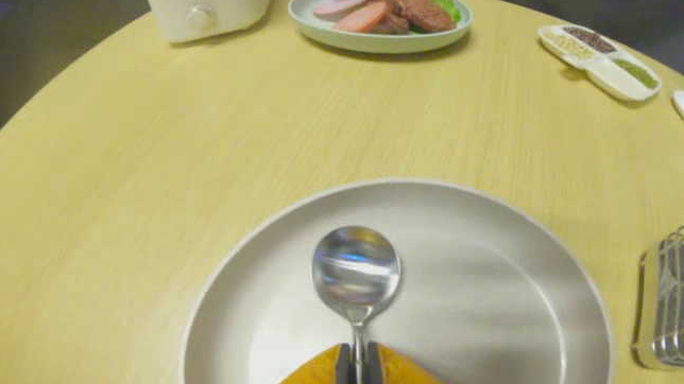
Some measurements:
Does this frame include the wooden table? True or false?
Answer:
True
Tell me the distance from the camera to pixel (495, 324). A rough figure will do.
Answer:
Looks like 154 mm.
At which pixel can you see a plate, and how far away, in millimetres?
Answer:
(506, 316), 156 mm
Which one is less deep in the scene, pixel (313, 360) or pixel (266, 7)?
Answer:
Pixel (313, 360) is the nearer one.
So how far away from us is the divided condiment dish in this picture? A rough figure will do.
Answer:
Approximately 302 mm.
